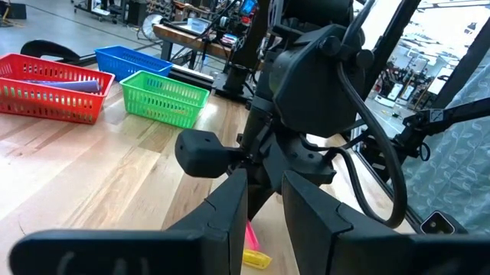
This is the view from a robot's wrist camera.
Q: From the wrist camera view, how far is the red tray near (38, 100) from the fingertips? (Unit: inches) Just the number.
A: 15.8
Q: In this image, how far are the gripper's fingertips from the yellow marker near (257, 260)? (Unit: inches) Just the number.
A: 7.6
